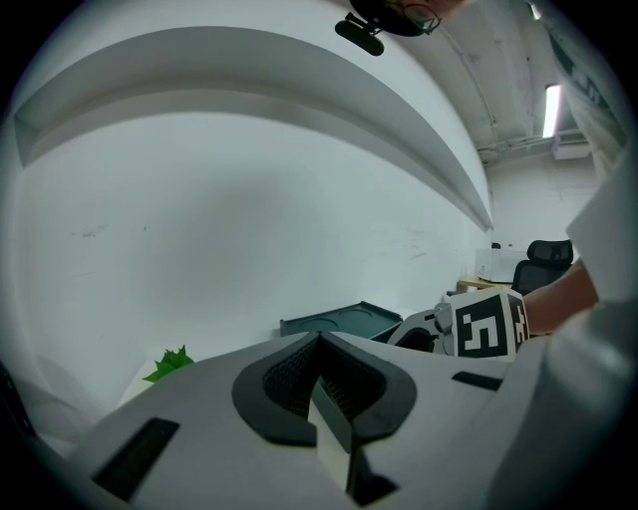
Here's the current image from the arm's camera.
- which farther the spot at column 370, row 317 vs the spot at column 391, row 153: spot at column 391, row 153
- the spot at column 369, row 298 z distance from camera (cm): 46.4
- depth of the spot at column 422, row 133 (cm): 46.9
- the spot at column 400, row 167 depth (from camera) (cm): 54.5
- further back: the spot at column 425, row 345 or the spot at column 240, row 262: spot at column 240, row 262
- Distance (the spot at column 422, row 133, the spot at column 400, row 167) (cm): 20.0
